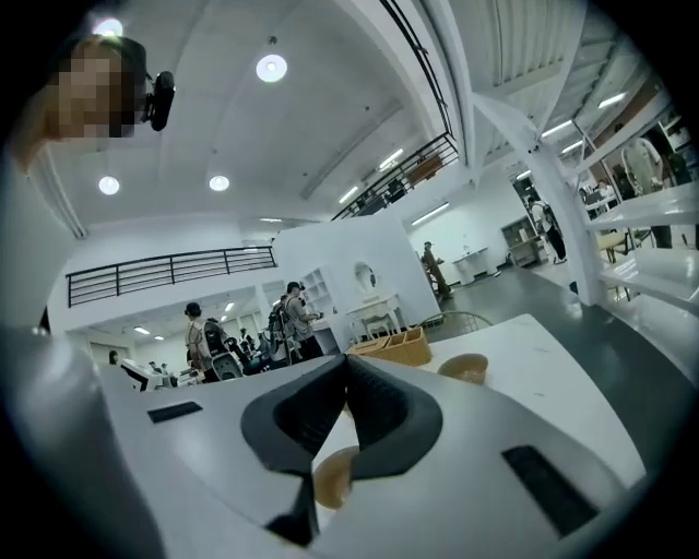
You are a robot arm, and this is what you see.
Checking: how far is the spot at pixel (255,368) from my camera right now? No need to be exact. 264 centimeters.
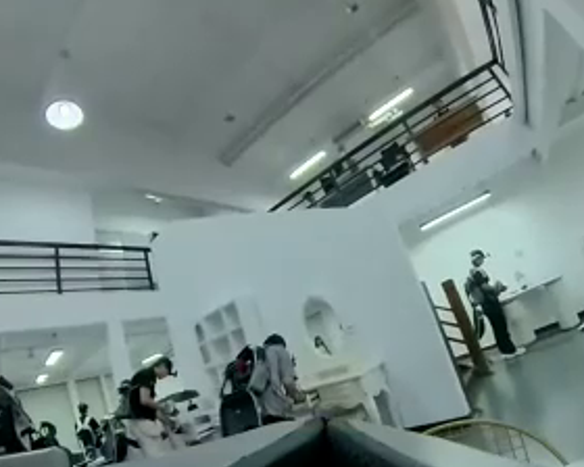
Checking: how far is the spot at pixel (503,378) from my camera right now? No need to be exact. 262 centimeters.
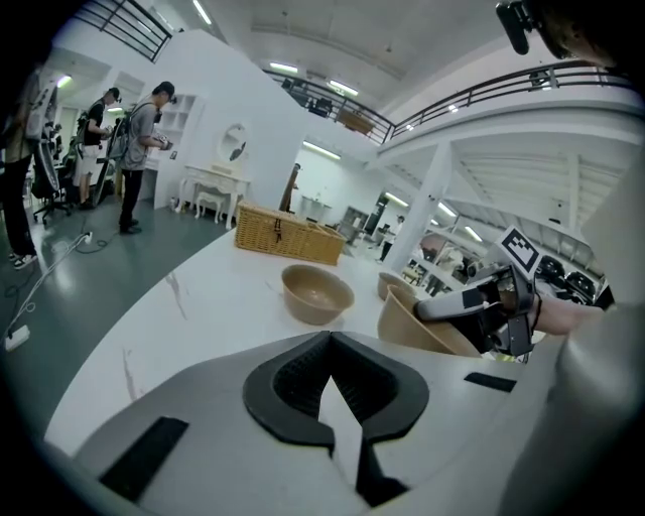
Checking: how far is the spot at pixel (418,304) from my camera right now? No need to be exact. 16 centimeters.
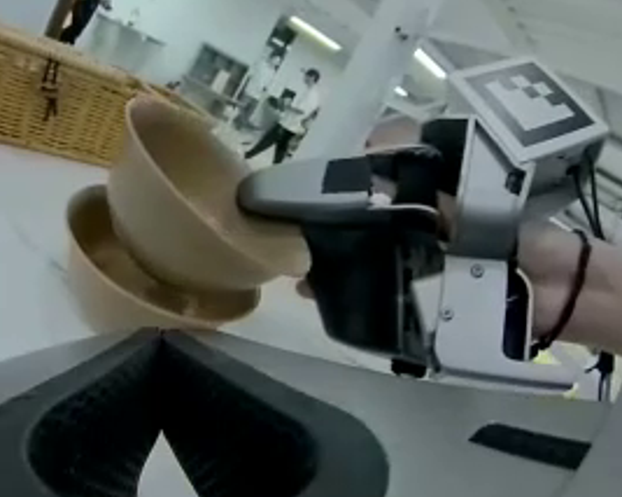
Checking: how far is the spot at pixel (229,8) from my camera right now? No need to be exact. 389 centimeters.
